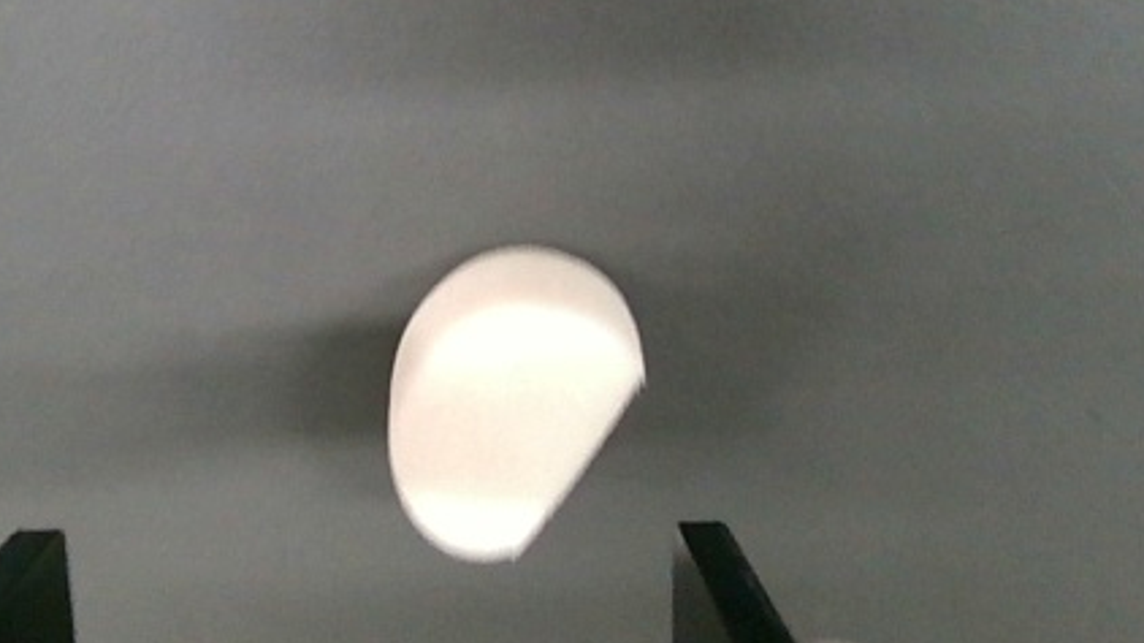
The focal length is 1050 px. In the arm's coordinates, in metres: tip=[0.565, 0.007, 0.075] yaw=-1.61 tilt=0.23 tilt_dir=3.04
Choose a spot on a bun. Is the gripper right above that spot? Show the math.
Bun: at (511, 402)
Where the gripper would land: (395, 417)
Gap right in the picture ≈ 0.024 m
Gap up in the picture ≈ 0.004 m
Picture right, in the arm's axes = (cos(yaw), sin(yaw)) = (cos(-1.61), sin(-1.61)) = (-0.039, -0.999)
Picture up, in the arm's axes = (-sin(yaw), cos(yaw)) = (0.999, -0.039)
Move = gap right × picture right + gap up × picture up = 0.024 × (-0.039, -0.999) + 0.004 × (0.999, -0.039) = (0.003, -0.024) m
Target = tip + move = (0.565, 0.007) + (0.003, -0.024) = (0.568, -0.017) m
Distance to move = √(0.003² + (-0.024)²) = 0.024 m
Lined up (within 0.02 m)? 0.024 ≥ 0.02, so no
